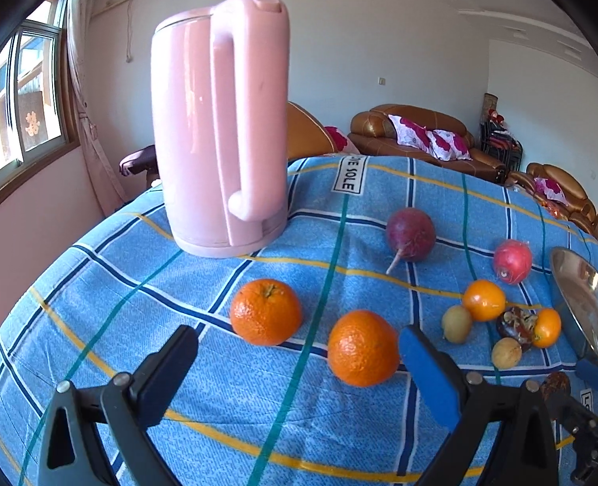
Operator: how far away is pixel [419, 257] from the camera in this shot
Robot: 20.8 cm.
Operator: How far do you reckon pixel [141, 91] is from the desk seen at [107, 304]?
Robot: 219.5 cm.
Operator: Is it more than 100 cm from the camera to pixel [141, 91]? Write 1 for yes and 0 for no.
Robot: 1
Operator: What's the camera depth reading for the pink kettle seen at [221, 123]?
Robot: 15.3 cm.
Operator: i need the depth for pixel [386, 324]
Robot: 12.8 cm.
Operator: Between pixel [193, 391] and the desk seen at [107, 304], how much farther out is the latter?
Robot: 3.5 cm.
